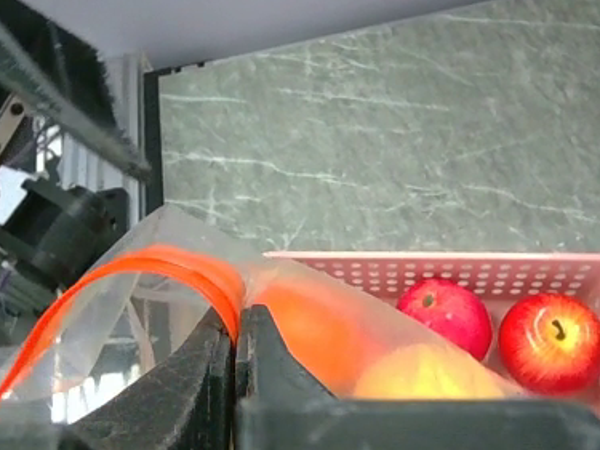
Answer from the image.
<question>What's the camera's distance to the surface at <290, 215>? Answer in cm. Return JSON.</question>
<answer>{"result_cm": 63.7}</answer>
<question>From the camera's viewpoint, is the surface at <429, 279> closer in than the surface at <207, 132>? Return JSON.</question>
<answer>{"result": true}</answer>
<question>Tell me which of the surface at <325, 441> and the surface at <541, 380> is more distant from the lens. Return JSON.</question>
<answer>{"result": "surface at <541, 380>"}</answer>
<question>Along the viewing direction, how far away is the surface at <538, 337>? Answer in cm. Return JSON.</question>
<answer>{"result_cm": 48.0}</answer>
